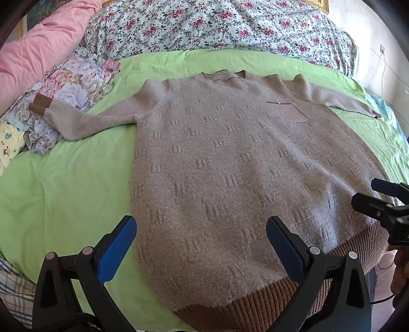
Prompt: Need depth of the beige knit sweater at (229, 166) from the camera. No need to be exact. Tell me briefly.
Response: Somewhere near 8 inches.

Prompt: I'd like the distance from the camera to the spot at pixel (174, 121). No need to be exact. Tell me briefly.
Response: Looks like 11 inches.

Prompt: What's farther from the viewpoint: the spot at pixel (248, 125) or the spot at pixel (110, 209)? Answer in a sentence.
Response: The spot at pixel (248, 125) is further away.

Prompt: Depth reading at the spot at pixel (184, 57)? No need to be exact. Tell me briefly.
Response: Somewhere near 19 inches.

Prompt: Where along the depth axis is the spot at pixel (205, 293), counting from the camera? No need to be exact. Tell me briefly.
Response: Somewhere near 4 inches.

Prompt: Can you tell how far the spot at pixel (301, 106) is from the camera? No need to be exact. Tell me briefly.
Response: Roughly 12 inches from the viewpoint.

Prompt: Let me know the depth of the spot at pixel (105, 227). No need to be exact. Answer in a sentence.
Response: I'd estimate 7 inches.

